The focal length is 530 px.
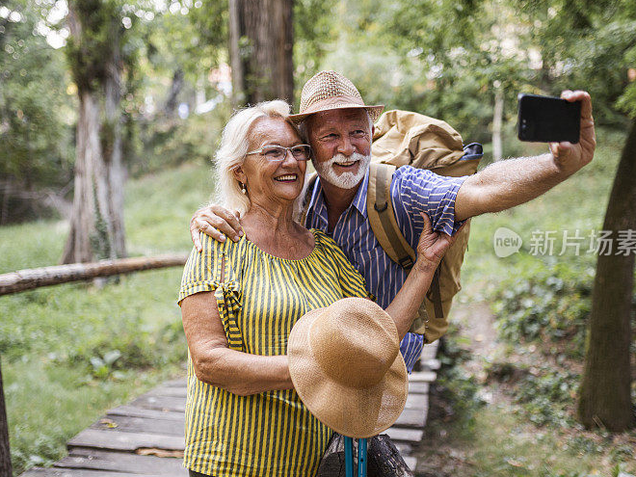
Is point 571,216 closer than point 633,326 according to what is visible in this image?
No

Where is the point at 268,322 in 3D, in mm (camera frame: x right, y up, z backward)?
(-156, -263, -1650)

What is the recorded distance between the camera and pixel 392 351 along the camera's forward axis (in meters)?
1.45

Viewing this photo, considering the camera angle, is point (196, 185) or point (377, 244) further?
point (196, 185)

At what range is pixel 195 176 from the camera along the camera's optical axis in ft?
72.2

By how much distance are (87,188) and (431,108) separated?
6525 millimetres

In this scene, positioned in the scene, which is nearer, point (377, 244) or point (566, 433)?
point (377, 244)

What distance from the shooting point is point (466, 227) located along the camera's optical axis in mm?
2111

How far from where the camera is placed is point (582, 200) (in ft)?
38.7

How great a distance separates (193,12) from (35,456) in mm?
5134

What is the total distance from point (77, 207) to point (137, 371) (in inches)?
194

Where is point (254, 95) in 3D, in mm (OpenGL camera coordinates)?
(-550, 1244, -4600)

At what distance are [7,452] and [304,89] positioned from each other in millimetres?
2821

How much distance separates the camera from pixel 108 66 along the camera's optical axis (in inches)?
370

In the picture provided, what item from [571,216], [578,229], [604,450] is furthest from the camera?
[571,216]

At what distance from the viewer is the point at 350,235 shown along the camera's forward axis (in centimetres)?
212

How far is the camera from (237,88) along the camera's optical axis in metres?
4.63

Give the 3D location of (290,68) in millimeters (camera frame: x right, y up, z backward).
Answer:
(-242, 1496, -4650)

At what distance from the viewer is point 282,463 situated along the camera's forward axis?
1.69 m

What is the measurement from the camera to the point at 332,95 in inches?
79.0

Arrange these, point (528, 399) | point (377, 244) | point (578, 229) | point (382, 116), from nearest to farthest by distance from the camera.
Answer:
point (377, 244) < point (382, 116) < point (528, 399) < point (578, 229)

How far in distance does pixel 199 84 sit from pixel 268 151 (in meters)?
8.44

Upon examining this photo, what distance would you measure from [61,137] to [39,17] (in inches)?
82.1
